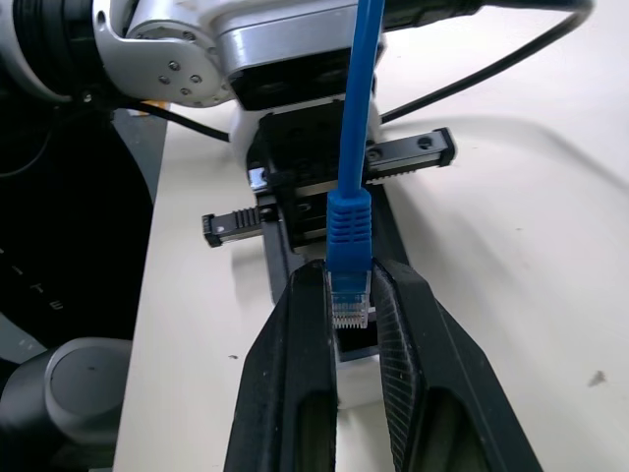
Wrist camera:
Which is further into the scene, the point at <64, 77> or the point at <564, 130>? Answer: point at <564, 130>
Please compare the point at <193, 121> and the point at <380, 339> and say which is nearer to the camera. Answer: point at <380, 339>
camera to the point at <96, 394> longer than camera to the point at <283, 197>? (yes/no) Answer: yes
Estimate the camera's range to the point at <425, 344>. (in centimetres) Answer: 6.4
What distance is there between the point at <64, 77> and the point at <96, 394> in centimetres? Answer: 23.5
